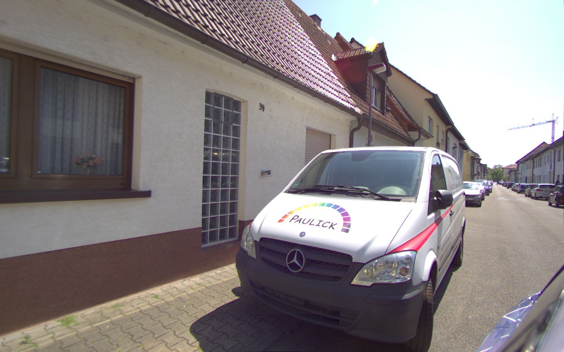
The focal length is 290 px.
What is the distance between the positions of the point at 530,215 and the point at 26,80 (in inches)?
675

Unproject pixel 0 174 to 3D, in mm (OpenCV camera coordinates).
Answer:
(-2508, 17, 2630)

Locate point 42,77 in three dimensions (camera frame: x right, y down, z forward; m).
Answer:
(-2.29, -0.89, 2.83)

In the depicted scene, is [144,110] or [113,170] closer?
[144,110]

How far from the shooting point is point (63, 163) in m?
3.29

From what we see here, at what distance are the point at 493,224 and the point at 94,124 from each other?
1158 cm

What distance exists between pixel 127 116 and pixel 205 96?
1.12 m

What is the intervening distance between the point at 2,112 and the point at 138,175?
135 centimetres

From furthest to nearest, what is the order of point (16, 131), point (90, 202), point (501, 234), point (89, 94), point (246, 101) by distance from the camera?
point (501, 234) > point (246, 101) > point (89, 94) > point (90, 202) > point (16, 131)

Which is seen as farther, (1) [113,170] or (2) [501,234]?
(2) [501,234]

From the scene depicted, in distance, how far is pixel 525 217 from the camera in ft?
39.6

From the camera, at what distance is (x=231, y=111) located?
15.7ft

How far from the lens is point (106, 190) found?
3269 millimetres

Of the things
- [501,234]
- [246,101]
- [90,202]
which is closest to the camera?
[90,202]

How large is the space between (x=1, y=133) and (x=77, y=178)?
760 millimetres

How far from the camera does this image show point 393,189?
10.4 feet

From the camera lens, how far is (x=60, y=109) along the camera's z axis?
10.5ft

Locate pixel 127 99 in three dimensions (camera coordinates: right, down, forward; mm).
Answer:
(-1807, -851, 3508)

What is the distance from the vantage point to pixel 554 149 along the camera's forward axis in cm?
4062

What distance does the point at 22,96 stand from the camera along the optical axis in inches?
108

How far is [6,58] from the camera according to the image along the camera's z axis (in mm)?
2701

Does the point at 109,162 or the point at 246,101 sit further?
the point at 246,101

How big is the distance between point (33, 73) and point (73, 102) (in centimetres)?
57
